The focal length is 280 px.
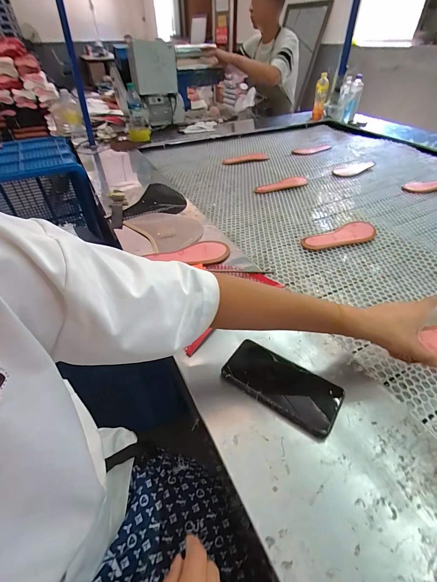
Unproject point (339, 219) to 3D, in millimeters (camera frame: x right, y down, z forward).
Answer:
(362, -213, 844)

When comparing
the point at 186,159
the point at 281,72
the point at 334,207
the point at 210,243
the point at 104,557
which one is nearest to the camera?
the point at 104,557

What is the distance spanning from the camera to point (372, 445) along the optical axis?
1.157 feet

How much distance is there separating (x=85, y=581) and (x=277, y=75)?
1964mm

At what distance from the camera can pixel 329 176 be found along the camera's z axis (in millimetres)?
1085

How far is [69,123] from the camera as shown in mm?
1344

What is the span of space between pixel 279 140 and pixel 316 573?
169.1 centimetres

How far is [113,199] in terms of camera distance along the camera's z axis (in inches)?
34.51

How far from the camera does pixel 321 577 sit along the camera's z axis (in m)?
0.27

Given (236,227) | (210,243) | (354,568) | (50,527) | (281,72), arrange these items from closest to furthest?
1. (50,527)
2. (354,568)
3. (210,243)
4. (236,227)
5. (281,72)

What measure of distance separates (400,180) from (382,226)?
1.251ft

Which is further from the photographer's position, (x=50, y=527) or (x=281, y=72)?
(x=281, y=72)

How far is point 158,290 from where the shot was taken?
0.28 metres

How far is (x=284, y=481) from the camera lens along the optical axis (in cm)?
32.4

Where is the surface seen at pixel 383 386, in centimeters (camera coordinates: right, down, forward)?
(23.7, 13.7, 40.7)

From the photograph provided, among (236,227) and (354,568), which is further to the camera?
(236,227)

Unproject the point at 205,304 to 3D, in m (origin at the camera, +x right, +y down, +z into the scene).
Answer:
(-0.015, 0.017, 0.342)

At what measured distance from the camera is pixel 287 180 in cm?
101.3

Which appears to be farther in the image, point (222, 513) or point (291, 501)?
point (222, 513)

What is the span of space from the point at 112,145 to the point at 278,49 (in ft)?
3.53

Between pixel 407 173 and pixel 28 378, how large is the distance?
1.32 m

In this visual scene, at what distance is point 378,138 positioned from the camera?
138.1 centimetres

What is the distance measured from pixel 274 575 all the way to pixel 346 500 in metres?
0.10
